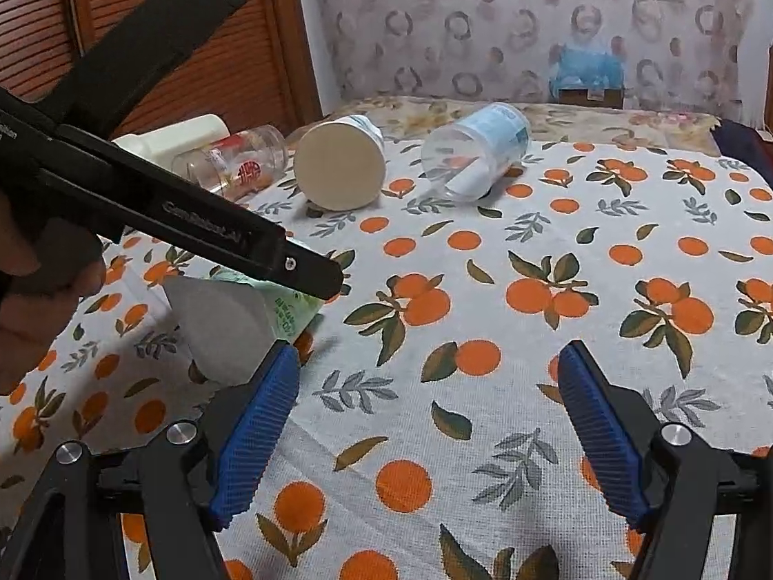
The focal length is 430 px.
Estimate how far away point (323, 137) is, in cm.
30.2
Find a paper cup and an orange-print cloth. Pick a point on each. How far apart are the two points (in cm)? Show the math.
Paper cup: at (340, 155), depth ≈ 30.8 cm
Orange-print cloth: at (429, 520), depth ≈ 12.5 cm
Gap in the image plane ≈ 17.3 cm
Depth gap = 30.8 - 12.5 = 18.3 cm
Distance = √(gap in the image plane² + depth gap²) = √(17.3² + 18.3²) = 25.2 cm
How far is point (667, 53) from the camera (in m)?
1.678
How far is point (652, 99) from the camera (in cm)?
182.4
